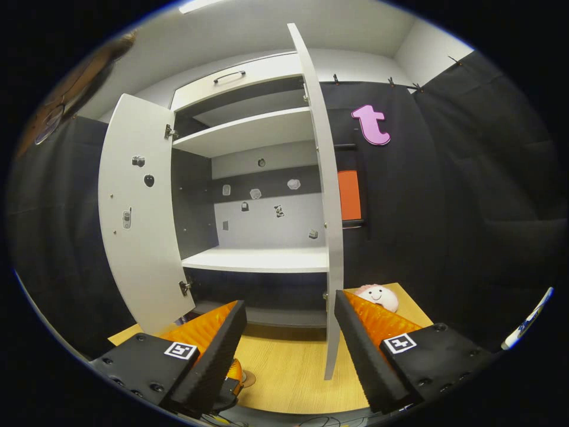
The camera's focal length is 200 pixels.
Which lies at a shorter distance from the camera: the spot at pixel 393,221 or the spot at pixel 137,251? Closer: the spot at pixel 137,251
Say the depth of the spot at pixel 412,255. Looks like 76 centimetres.
How much distance separates the camera from the spot at pixel 246,216? It's roughly 74 centimetres from the lens.
Need depth of the spot at pixel 249,130 from the camera. Roughly 49 centimetres.
How far away does the spot at pixel 143,309 sit from the point where this was shot? 32 centimetres or so.
Any idea how far the spot at pixel 393,221 is from the spot at pixel 143,309? roughly 100 centimetres
How far from the camera would you say the spot at pixel 219,128 is? Roughly 44 centimetres.
